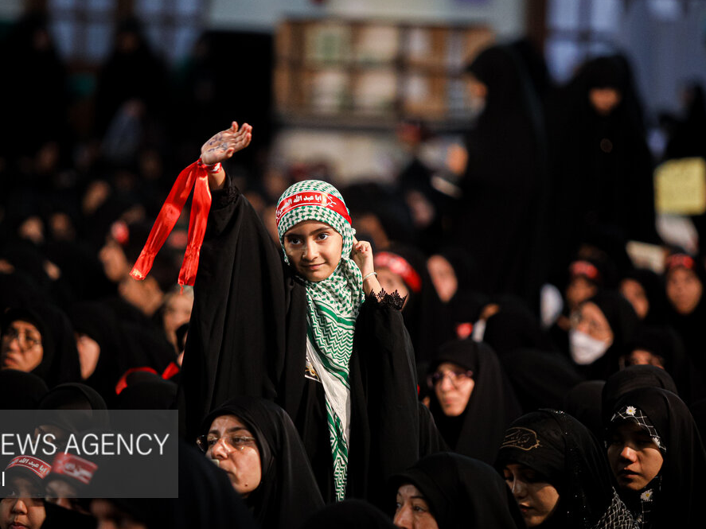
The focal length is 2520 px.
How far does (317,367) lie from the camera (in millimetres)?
6191

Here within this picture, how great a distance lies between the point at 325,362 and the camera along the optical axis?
6.18 metres

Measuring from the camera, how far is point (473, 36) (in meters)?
25.7

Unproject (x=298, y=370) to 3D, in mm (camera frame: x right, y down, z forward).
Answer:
(-131, 256, 6109)

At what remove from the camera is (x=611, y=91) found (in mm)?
14253

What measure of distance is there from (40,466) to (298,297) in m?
0.74

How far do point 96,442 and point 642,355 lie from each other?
131 inches

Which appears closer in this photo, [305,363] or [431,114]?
[305,363]

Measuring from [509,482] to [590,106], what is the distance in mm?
8942

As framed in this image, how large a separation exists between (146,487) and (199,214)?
1337 millimetres

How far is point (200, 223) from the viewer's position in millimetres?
5856

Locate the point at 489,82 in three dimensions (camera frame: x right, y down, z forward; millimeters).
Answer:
(757, -1008, 13958)

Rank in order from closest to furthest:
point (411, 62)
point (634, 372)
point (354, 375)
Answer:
point (354, 375), point (634, 372), point (411, 62)

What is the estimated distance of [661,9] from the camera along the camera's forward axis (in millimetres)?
29933

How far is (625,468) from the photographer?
257 inches

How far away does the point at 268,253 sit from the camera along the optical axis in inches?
236

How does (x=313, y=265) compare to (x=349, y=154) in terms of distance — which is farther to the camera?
(x=349, y=154)

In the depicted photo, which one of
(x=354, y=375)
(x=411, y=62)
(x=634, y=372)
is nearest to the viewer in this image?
(x=354, y=375)

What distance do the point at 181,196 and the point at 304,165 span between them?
18.5m

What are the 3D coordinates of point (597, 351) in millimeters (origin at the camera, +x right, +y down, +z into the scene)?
(1004, 356, 10377)

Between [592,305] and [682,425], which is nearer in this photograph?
[682,425]

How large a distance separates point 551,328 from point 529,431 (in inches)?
239

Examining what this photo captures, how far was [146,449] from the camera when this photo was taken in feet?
17.8
